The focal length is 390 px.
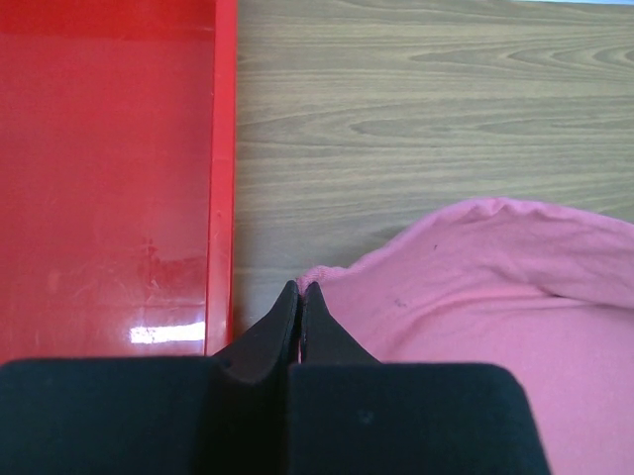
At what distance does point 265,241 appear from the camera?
29.6cm

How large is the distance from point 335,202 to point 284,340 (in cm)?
22.7

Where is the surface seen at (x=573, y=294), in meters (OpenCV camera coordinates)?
(0.198, 0.041, 0.300)

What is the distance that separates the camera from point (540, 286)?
0.979ft

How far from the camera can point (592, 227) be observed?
267 mm

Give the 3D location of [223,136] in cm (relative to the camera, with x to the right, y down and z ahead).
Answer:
(-5.7, -6.3, 22.8)

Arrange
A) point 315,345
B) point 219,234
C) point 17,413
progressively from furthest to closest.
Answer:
point 219,234
point 315,345
point 17,413

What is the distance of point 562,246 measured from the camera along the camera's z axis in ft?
0.92

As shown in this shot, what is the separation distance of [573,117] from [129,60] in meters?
0.40

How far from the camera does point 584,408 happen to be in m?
0.29

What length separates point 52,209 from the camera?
279 millimetres

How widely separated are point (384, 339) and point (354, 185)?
4.87 inches

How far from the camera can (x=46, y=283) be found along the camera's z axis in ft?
0.88

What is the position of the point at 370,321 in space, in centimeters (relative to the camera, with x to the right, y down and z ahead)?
(3.6, 5.5, 27.2)

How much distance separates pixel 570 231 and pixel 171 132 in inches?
12.07

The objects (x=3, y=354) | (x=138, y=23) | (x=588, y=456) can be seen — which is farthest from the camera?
(x=138, y=23)

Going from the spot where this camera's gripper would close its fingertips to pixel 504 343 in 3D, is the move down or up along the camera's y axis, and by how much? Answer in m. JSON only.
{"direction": "down", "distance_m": 0.059}

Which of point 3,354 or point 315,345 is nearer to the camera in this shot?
point 315,345

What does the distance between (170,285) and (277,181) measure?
0.369 feet

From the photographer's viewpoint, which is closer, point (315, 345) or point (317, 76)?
point (315, 345)

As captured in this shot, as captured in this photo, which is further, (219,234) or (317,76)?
(317,76)

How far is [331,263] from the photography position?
29.8 cm

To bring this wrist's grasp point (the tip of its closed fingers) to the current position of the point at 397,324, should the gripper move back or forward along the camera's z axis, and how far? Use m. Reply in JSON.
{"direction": "forward", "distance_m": 0.127}

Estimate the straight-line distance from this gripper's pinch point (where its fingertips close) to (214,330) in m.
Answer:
0.08

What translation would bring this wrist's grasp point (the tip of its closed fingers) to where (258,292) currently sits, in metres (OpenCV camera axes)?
(-0.039, 0.018, 0.137)

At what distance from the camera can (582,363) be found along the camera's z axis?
30.0 cm

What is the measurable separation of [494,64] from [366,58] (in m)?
0.12
